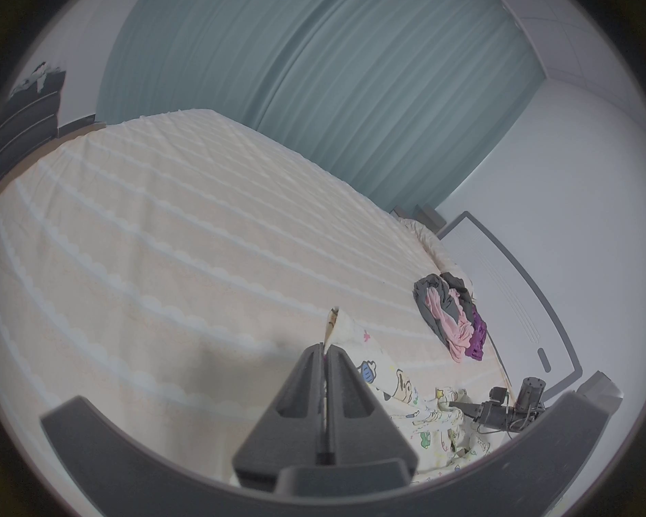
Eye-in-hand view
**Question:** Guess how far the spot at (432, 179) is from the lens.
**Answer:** approximately 141.1 centimeters

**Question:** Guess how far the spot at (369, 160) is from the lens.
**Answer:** approximately 123.2 centimeters

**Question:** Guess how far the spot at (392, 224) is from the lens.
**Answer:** approximately 102.8 centimeters

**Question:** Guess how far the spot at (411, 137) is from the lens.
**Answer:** approximately 110.5 centimeters

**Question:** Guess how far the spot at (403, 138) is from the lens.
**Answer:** approximately 111.2 centimeters

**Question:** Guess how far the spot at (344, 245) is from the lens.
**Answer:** approximately 48.9 centimeters

